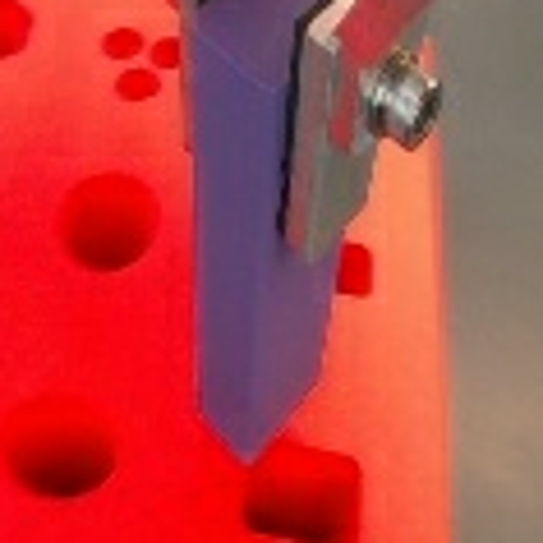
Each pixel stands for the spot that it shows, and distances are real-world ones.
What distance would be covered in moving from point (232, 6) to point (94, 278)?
13.2 centimetres

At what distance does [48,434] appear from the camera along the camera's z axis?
229 mm

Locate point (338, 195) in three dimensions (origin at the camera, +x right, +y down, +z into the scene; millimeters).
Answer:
(12, -10, 130)

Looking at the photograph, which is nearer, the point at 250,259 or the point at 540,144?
the point at 250,259

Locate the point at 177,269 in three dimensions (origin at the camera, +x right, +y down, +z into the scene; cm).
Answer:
(-3.3, -0.1, 25.0)

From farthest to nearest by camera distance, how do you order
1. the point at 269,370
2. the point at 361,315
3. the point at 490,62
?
1. the point at 490,62
2. the point at 361,315
3. the point at 269,370

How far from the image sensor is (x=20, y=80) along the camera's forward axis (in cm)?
28.2

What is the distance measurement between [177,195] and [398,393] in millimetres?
96

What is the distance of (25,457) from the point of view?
22.9cm

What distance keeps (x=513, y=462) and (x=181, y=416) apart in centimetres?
14.3

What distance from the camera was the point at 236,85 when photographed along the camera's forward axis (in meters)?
0.12

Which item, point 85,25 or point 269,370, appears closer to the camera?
point 269,370

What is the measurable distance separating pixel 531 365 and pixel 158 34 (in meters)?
0.19

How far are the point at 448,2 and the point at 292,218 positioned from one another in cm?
33.1

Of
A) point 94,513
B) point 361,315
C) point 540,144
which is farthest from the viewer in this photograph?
point 540,144

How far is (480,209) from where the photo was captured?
0.35 metres

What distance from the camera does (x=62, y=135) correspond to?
0.27 metres

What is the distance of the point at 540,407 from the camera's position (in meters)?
0.30

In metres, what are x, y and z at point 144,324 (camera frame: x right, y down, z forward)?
(-0.042, 0.013, 0.237)

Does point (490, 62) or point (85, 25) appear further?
point (490, 62)

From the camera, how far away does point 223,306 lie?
0.16 m

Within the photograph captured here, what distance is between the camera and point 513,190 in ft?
1.19
